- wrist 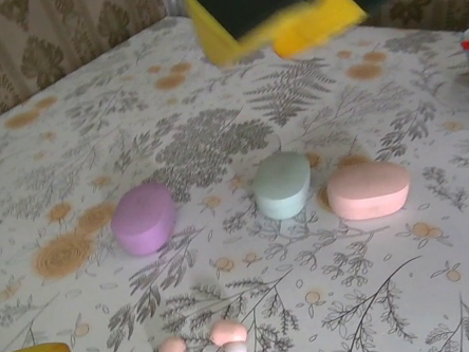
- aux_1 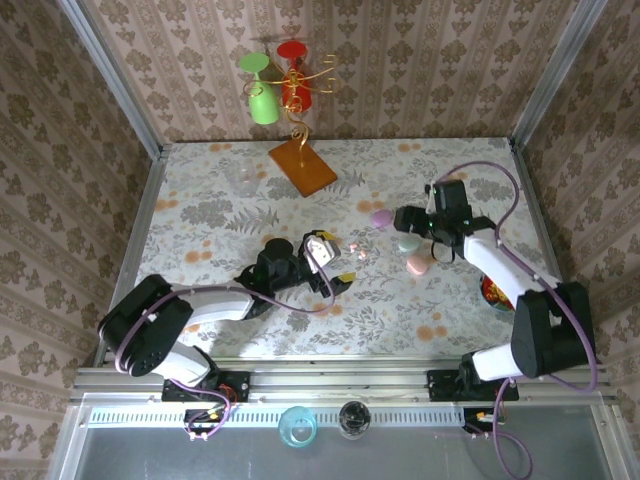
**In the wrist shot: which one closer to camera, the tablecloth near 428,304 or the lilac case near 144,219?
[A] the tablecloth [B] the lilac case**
[A]

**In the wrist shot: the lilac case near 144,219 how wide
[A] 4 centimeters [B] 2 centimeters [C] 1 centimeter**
[A]

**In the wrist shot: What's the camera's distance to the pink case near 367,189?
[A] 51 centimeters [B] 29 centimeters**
[B]

